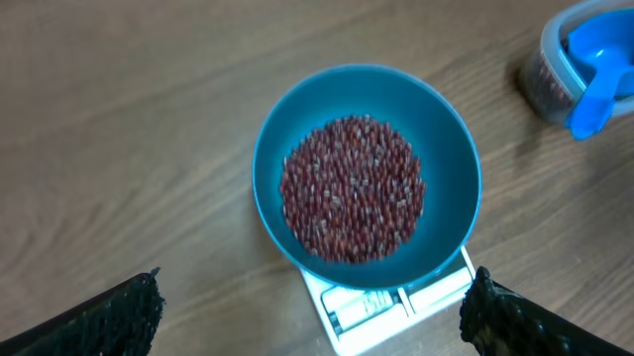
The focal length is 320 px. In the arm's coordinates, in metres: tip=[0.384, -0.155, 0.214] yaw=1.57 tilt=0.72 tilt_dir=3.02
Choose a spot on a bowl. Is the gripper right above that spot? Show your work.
Bowl: at (362, 89)
Where the gripper would land: (293, 272)
Offset right in the picture ~ 0.051 m
Offset up in the picture ~ 0.150 m
Picture right, in the arm's axes = (cos(yaw), sin(yaw)) = (cos(1.57), sin(1.57)) = (0.001, 1.000)
Picture up, in the arm's axes = (-sin(yaw), cos(yaw)) = (-1.000, 0.001)
Move = offset right * picture right + offset up * picture up = 0.051 * (0.001, 1.000) + 0.150 * (-1.000, 0.001) = (-0.150, 0.051) m
Target = tip + move = (0.384, -0.155) + (-0.150, 0.051) = (0.234, -0.104) m
Distance to move = sqrt((-0.150)**2 + 0.051**2) = 0.158 m
Lined up (within 0.02 m)? 0.158 >= 0.02, so no
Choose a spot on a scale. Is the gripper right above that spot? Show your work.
Scale: at (364, 315)
Where the gripper would land: (293, 272)
Offset right in the picture ~ 0.063 m
Offset up in the picture ~ -0.038 m
Picture right, in the arm's axes = (cos(yaw), sin(yaw)) = (cos(1.57), sin(1.57)) = (0.001, 1.000)
Picture up, in the arm's axes = (-sin(yaw), cos(yaw)) = (-1.000, 0.001)
Move = offset right * picture right + offset up * picture up = 0.063 * (0.001, 1.000) + (-0.038) * (-1.000, 0.001) = (0.038, 0.063) m
Target = tip + move = (0.384, -0.155) + (0.038, 0.063) = (0.422, -0.092) m
Distance to move = sqrt(0.038**2 + 0.063**2) = 0.074 m
Lined up (within 0.02 m)? 0.074 >= 0.02, so no
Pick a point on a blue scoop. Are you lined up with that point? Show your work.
Blue scoop: at (601, 40)
Where the gripper would land: (293, 272)
Offset right in the picture ~ 0.327 m
Offset up in the picture ~ 0.244 m
Picture right, in the arm's axes = (cos(yaw), sin(yaw)) = (cos(1.57), sin(1.57)) = (0.001, 1.000)
Picture up, in the arm's axes = (-sin(yaw), cos(yaw)) = (-1.000, 0.001)
Move = offset right * picture right + offset up * picture up = 0.327 * (0.001, 1.000) + 0.244 * (-1.000, 0.001) = (-0.244, 0.327) m
Target = tip + move = (0.384, -0.155) + (-0.244, 0.327) = (0.140, 0.172) m
Distance to move = sqrt((-0.244)**2 + 0.327**2) = 0.408 m
Lined up (within 0.02 m)? 0.408 >= 0.02, so no
